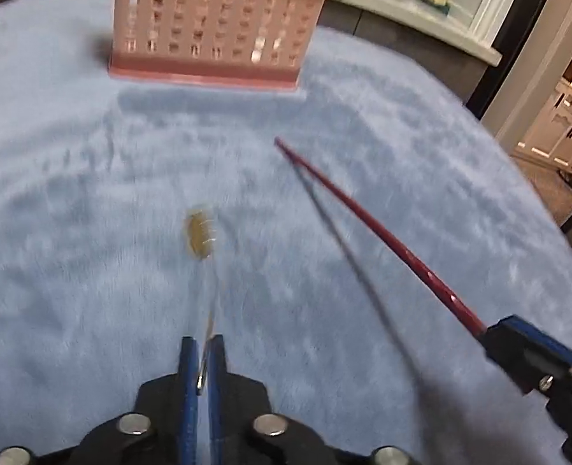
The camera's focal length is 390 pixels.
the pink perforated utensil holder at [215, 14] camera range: 28.8 cm.
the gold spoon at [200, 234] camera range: 21.4 cm.
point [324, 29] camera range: 56.9 cm.
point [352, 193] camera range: 28.4 cm.
